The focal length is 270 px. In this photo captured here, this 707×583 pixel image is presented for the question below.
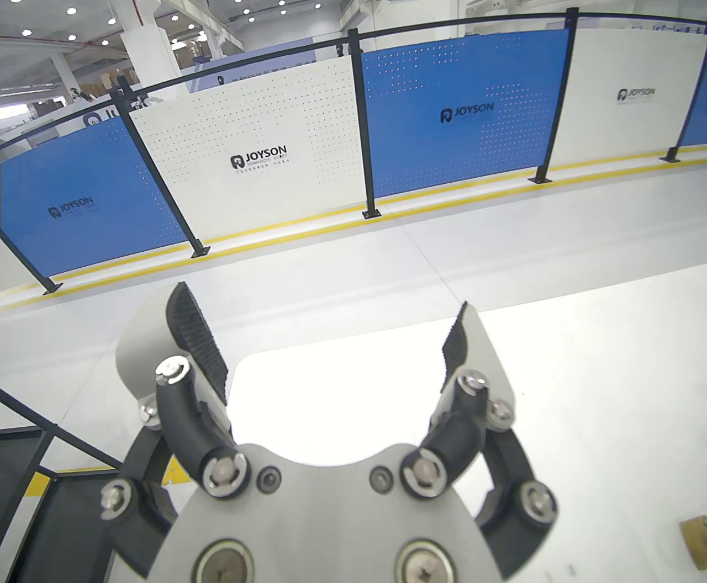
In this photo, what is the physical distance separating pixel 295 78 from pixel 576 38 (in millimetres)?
1919

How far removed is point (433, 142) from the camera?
1.880 meters

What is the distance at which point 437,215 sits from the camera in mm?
1935

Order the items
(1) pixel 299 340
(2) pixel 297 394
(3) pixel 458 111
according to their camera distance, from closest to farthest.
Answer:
(2) pixel 297 394
(1) pixel 299 340
(3) pixel 458 111

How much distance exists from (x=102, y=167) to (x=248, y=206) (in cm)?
98.5

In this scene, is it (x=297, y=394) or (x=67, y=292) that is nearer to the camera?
(x=297, y=394)

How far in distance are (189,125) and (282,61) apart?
0.700 metres

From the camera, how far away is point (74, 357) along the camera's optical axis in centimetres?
150.5

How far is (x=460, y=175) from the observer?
81.05 inches

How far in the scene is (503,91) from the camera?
1.711 meters

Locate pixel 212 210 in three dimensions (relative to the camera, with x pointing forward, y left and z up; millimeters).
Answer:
(2007, 940, 647)

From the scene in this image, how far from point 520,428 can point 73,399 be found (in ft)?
6.293

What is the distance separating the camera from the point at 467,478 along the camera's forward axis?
28.7 cm

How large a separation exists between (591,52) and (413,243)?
186.6cm

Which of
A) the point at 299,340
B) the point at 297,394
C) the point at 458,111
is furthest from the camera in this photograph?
the point at 458,111

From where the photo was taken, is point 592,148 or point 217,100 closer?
point 217,100

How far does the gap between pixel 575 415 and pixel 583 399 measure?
0.028 meters

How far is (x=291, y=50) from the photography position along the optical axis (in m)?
1.466

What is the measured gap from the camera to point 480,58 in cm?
158.2

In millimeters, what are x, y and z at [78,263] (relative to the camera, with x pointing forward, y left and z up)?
(2078, 2137, 259)

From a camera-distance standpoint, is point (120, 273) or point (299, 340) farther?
point (120, 273)

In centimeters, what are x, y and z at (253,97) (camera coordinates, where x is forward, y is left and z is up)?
(157.4, 50.0, 121.5)

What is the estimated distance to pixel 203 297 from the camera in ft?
5.712
